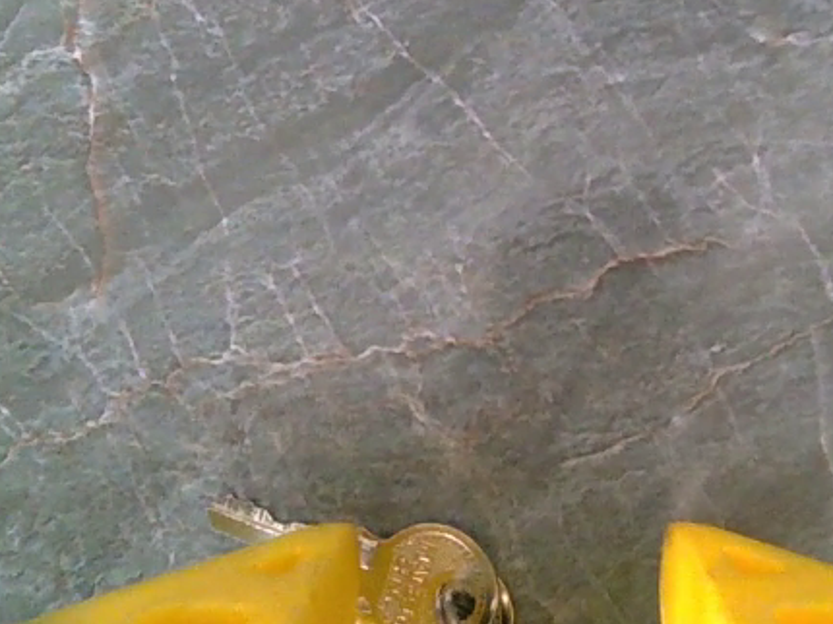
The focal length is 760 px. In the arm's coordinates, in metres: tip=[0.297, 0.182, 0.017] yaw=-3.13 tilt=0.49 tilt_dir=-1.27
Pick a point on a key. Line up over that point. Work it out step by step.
Key: at (409, 564)
Going straight down, the gripper lands at: (516, 552)
Offset right in the picture ≈ -0.014 m
Offset up in the picture ≈ -0.001 m
Picture right, in the arm's axes = (cos(yaw), sin(yaw)) = (cos(-3.13), sin(-3.13)) = (-1.000, -0.012)
Picture up, in the arm's axes = (-sin(yaw), cos(yaw)) = (0.012, -1.000)
Move = offset right × picture right + offset up × picture up = -0.014 × (-1.000, -0.012) + (-0.001) × (0.012, -1.000) = (0.014, 0.001) m
Target = tip + move = (0.297, 0.182) + (0.014, 0.001) = (0.311, 0.183) m
Distance to move = √(0.014² + 0.001²) = 0.014 m
Already lined up (within 0.02 m)? 0.014 < 0.02, so yes
